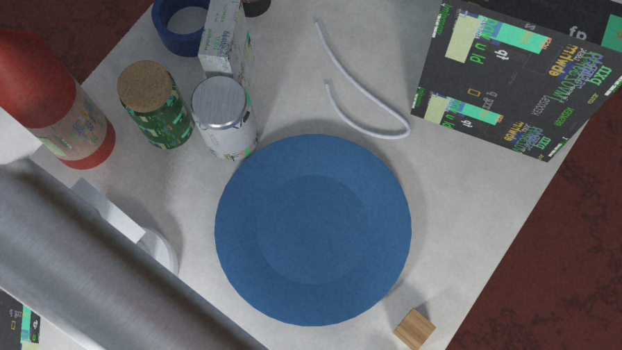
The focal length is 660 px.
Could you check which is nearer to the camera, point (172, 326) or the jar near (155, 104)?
point (172, 326)

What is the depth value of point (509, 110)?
827 mm

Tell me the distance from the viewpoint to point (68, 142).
845 mm

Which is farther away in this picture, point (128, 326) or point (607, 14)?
point (607, 14)

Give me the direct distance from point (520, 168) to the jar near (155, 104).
499 mm

